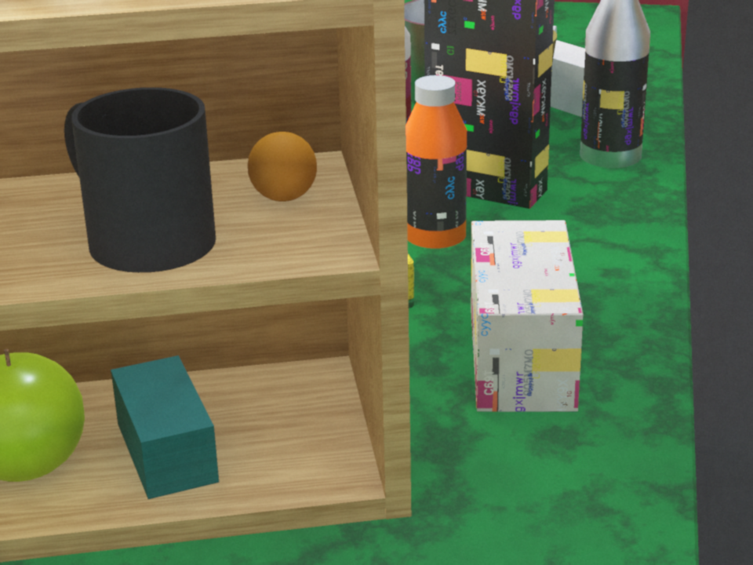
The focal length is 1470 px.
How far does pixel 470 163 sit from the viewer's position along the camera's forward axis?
1204mm

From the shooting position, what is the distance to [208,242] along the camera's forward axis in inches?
31.07

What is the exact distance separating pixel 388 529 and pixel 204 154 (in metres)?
0.241

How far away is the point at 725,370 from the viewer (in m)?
2.141

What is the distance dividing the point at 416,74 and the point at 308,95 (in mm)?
506

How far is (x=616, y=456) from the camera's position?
898 millimetres

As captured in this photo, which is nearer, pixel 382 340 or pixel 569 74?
pixel 382 340

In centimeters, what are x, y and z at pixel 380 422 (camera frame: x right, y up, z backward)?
(0.2, -8.0, -83.3)

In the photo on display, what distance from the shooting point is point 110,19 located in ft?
2.244

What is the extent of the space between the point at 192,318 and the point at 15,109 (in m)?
0.178

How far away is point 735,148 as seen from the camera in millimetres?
2830

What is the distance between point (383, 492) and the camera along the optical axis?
84.7 cm

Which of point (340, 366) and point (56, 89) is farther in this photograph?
point (340, 366)

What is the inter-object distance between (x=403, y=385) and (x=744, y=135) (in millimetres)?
2223

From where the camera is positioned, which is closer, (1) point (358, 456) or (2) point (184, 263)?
(2) point (184, 263)

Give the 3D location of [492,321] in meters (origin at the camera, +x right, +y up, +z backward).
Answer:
(0.072, -0.024, -0.909)

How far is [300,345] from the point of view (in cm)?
96.8

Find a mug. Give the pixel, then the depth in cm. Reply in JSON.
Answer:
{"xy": [143, 177], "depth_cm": 74.7}

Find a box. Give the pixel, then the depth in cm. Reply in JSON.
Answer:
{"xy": [525, 317], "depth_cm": 90.7}
